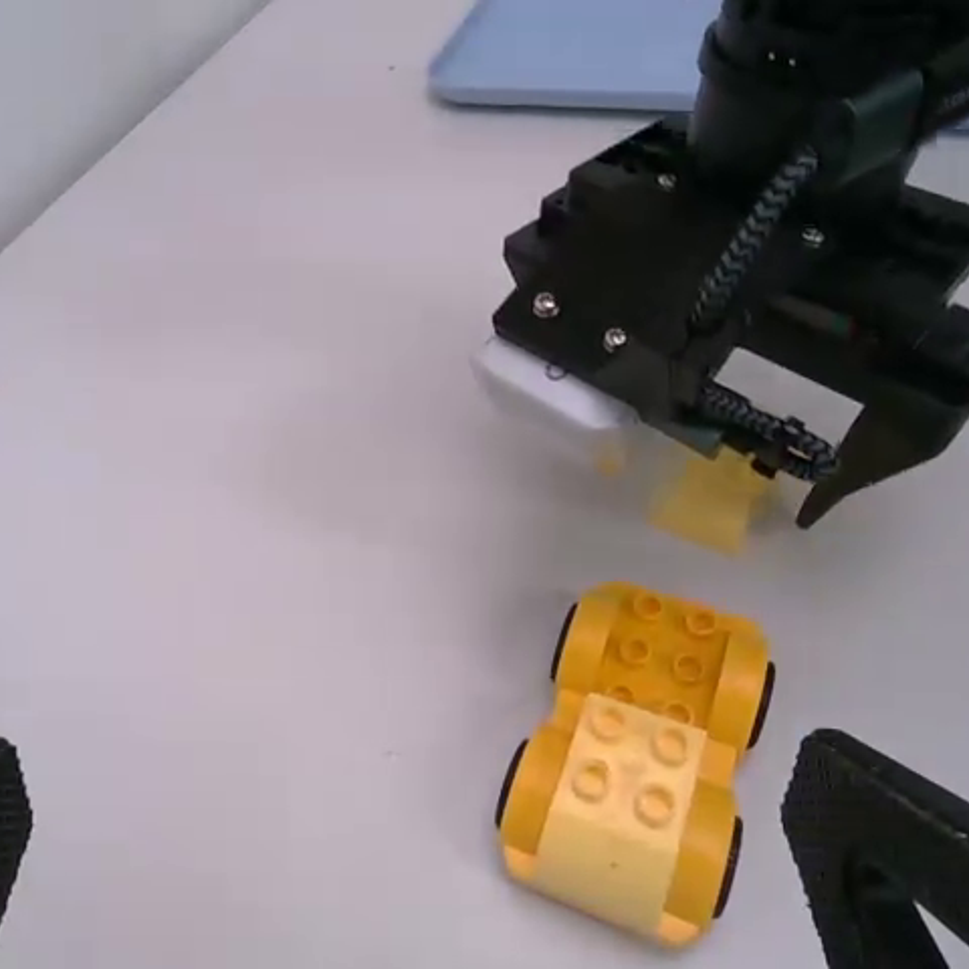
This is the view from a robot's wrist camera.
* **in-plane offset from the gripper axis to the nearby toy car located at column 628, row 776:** Right by 5.6 centimeters, down by 7.8 centimeters.
